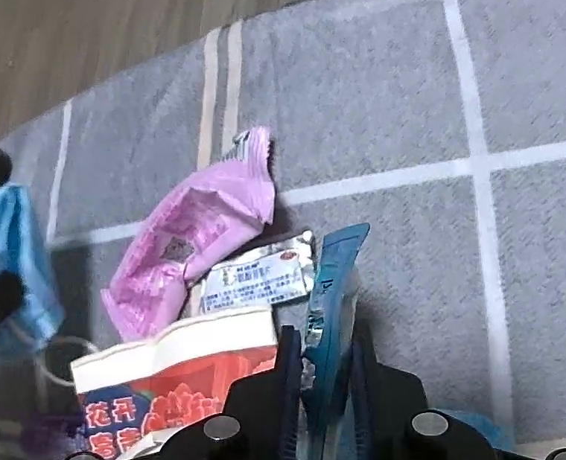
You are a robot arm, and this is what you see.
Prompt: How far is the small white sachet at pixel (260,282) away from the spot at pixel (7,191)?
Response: 0.132 metres.

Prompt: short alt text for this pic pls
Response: Gripper among colourful wrappers on checked cloth

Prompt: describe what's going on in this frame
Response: Black gripper jaws at the bottom of the view are around a blue wrapper or packet. Next to it are a pink-purple wrapper, a small white sachet and a red packet with Chinese characters, all on a grey checked cloth. A strip of brown wood-look surface shows at the top left.

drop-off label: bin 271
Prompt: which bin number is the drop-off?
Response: The drop-off is bin 271.

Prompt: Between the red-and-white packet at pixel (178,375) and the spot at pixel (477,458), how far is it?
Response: 0.140 metres.

